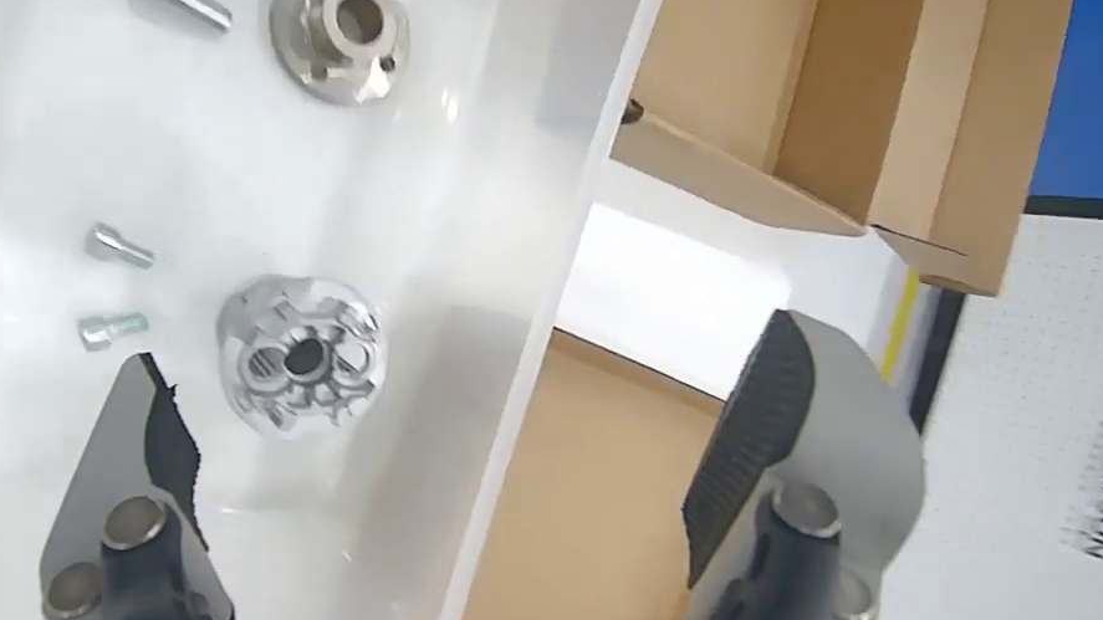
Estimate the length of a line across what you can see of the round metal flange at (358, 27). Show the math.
Actual span ≈ 5.3 cm
Endpoints: (270, 27), (408, 27)
Span in the image = 408 − 270 = 138 px
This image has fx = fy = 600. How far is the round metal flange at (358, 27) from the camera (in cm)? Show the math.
Depth = focal length × actual span / span in the image = 600 × 5.3 / 138 = 23.0 cm
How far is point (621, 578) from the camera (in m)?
0.396
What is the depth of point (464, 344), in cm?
23.7
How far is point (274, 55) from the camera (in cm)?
23.1
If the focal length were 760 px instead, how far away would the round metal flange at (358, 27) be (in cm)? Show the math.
Depth = focal length × actual span / span in the image = 760 × 5.3 / 138 = 29.2 cm
